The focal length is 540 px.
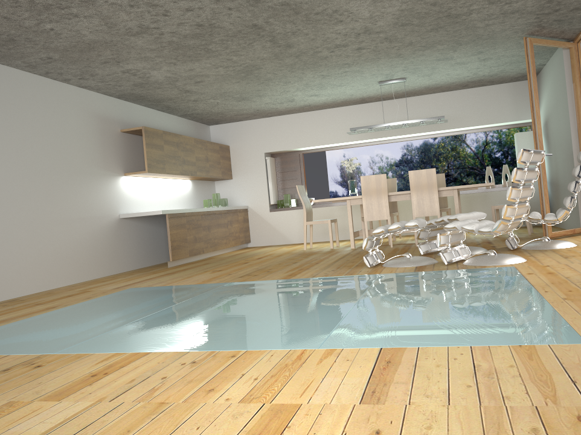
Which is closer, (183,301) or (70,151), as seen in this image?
(183,301)

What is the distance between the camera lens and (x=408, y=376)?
1955 mm

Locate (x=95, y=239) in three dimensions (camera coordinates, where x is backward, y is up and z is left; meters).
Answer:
(-6.88, -0.28, 2.50)

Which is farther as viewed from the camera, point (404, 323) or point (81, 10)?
point (81, 10)

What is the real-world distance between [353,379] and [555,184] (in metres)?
5.41

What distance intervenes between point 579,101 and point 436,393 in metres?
6.17

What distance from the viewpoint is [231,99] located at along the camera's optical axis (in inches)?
327

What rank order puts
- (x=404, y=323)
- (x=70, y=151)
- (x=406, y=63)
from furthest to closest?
(x=406, y=63)
(x=70, y=151)
(x=404, y=323)

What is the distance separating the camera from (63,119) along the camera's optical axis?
6.48 m

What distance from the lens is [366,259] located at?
5213 mm

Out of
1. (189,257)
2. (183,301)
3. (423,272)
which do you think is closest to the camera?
(183,301)

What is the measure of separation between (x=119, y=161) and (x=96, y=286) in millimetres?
2259

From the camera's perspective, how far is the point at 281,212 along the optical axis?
10.2 m

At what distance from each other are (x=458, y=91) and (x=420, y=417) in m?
8.51

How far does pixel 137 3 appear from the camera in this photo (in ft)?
14.3

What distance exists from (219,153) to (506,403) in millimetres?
8737

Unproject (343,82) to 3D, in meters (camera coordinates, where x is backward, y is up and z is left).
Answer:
(-7.88, 2.00, -0.78)

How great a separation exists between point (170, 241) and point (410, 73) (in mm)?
4188

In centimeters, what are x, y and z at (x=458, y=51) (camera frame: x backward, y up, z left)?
(-671, 211, -213)

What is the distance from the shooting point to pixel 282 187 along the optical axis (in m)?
10.6

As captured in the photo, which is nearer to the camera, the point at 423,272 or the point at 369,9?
the point at 423,272

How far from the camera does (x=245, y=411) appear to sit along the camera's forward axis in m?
1.77

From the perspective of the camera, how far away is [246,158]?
1036cm
